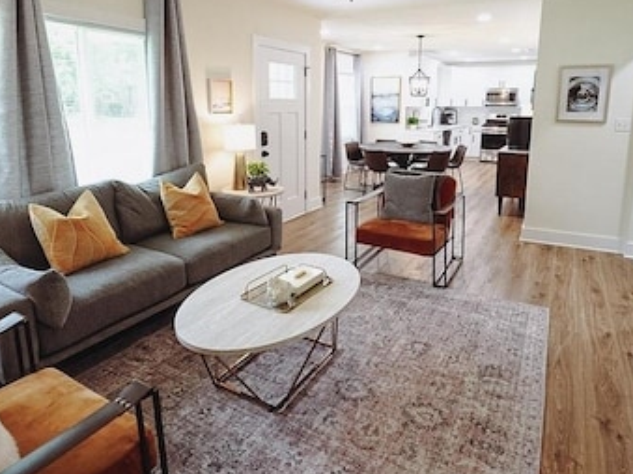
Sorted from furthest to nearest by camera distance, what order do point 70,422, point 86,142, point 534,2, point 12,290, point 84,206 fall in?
point 534,2
point 86,142
point 84,206
point 12,290
point 70,422

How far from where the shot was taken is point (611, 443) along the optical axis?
6.26ft

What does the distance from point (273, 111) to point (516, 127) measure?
3.14 meters

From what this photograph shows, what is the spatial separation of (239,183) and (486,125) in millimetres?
7039

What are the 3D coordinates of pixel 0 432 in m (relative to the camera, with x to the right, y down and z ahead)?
(-0.75, 0.45, 1.13)

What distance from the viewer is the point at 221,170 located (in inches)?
165

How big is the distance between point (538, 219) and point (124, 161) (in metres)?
3.95

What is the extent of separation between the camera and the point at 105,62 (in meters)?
3.19

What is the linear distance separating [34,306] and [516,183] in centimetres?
504

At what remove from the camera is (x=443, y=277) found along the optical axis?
11.4 ft

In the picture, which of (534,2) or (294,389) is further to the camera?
(534,2)

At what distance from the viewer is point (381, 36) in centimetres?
638

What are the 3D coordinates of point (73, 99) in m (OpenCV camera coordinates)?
(-1.76, -1.03, 3.06)

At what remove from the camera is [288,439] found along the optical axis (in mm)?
1953

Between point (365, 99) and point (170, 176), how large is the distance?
622 cm

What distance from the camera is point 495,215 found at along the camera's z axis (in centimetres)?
530

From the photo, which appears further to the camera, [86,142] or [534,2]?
[534,2]

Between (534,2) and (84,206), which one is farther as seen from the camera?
(534,2)

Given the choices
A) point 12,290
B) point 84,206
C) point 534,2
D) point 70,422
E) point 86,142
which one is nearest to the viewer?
point 70,422

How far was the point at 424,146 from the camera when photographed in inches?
266

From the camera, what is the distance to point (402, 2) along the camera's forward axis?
416 centimetres

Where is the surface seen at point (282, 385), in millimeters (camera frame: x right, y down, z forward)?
(-159, 714, 2268)

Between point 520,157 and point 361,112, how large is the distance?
434 cm
